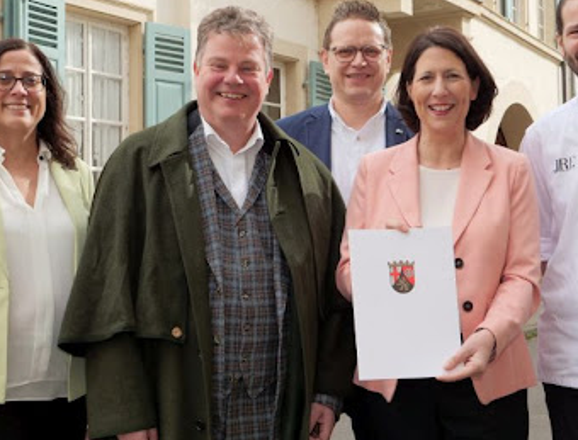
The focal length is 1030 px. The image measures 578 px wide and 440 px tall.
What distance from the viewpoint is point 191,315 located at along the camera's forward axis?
2.72m

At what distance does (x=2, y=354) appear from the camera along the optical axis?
2772 mm

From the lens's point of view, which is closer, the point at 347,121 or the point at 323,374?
the point at 323,374

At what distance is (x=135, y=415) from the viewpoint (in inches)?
104

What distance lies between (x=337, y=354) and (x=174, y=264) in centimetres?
56

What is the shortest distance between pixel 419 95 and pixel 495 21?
14.8 m

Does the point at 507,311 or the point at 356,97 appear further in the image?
the point at 356,97

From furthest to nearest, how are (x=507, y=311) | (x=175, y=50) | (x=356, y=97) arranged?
(x=175, y=50) > (x=356, y=97) > (x=507, y=311)

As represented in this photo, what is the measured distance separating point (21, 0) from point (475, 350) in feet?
23.7

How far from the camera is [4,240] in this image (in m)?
2.86

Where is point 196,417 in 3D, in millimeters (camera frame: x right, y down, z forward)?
(-243, 519, 2713)

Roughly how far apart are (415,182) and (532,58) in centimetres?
1727

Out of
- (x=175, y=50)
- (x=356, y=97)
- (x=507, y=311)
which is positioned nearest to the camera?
(x=507, y=311)

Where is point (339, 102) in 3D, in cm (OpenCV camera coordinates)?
(18, -42, 372)

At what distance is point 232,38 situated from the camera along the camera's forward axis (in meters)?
2.80

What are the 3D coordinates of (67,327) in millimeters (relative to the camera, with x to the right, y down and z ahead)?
(-574, 277, 2681)

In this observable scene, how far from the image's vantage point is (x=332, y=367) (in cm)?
291

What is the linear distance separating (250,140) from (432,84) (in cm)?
55

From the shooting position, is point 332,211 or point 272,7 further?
point 272,7

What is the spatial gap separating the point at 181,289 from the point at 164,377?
23 centimetres

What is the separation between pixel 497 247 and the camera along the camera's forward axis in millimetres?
2811

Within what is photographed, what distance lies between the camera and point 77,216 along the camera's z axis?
118 inches

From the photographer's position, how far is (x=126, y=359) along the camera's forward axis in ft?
8.70
